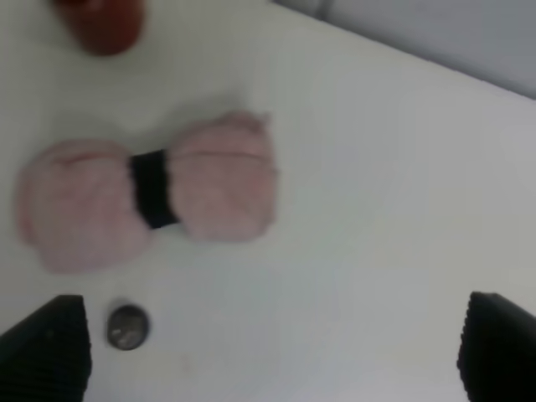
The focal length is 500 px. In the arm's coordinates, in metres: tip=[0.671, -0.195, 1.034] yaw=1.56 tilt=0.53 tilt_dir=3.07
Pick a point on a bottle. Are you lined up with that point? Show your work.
Bottle: pixel (106, 27)
Going straight down, the gripper lands at: (258, 290)
Offset right in the picture ≈ -0.107 m
Offset up in the picture ≈ 0.185 m
Picture right, in the arm's axes = (cos(yaw), sin(yaw)) = (cos(1.56), sin(1.56)) = (0.011, 1.000)
Picture up, in the arm's axes = (-sin(yaw), cos(yaw)) = (-1.000, 0.011)
Move = offset right · picture right + offset up · picture up = -0.107 · (0.011, 1.000) + 0.185 · (-1.000, 0.011) = (-0.186, -0.105) m
New position = tip + move = (0.671, -0.195) + (-0.186, -0.105) = (0.485, -0.300) m
Length of the move = √((-0.186)² + (-0.105)²) = 0.214 m
Lined up (within 0.02 m)? 0.214 ≥ 0.02, so no
